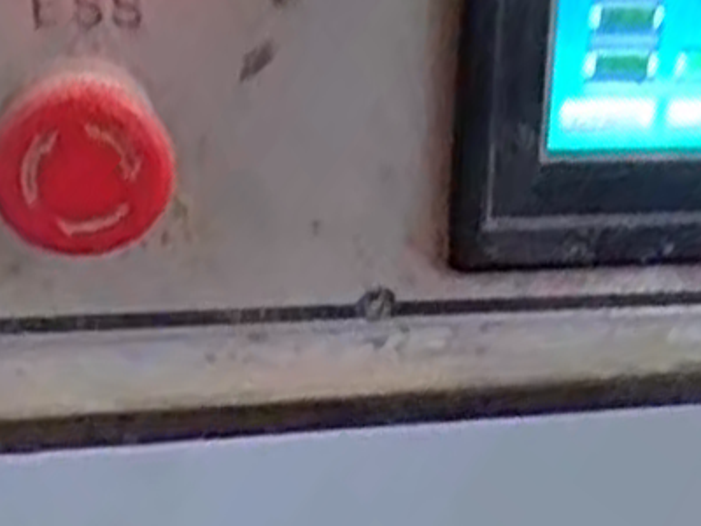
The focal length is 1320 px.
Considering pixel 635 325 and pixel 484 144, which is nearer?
pixel 484 144

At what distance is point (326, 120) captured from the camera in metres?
0.30

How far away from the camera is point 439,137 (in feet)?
0.97

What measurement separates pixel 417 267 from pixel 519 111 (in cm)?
4.4

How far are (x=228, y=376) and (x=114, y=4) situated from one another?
0.289 feet

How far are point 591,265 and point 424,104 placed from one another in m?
0.06

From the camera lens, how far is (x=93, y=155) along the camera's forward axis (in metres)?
0.26

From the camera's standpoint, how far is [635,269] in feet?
1.05

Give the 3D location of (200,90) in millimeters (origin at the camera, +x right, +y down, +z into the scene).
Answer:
(-32, -37, 290)

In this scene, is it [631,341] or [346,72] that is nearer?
[346,72]

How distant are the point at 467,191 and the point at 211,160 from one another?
0.191ft

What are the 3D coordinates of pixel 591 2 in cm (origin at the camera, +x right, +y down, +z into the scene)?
(5.3, -5.7, 28.8)

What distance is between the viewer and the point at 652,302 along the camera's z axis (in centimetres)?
33.0

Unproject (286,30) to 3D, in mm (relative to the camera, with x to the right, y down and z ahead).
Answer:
(-14, -50, 285)

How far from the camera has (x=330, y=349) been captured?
12.55 inches

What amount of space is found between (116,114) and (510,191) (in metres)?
0.10

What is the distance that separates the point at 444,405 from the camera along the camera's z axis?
1.011 ft

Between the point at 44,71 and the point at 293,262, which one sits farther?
the point at 293,262

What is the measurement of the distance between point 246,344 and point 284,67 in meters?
0.07

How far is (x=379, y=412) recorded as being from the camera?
309mm

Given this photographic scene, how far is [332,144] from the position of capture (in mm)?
298
